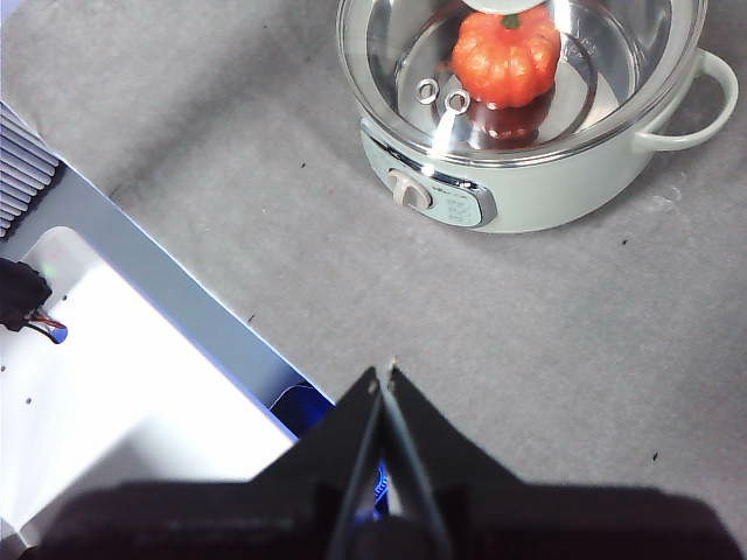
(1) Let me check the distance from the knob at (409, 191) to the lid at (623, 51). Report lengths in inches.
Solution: 8.6
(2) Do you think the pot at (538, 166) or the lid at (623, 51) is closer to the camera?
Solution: pot
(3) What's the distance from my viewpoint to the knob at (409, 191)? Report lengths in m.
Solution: 0.390
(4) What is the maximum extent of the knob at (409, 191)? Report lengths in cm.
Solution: 3.6
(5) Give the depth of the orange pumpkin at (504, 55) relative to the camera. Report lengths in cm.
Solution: 38.6
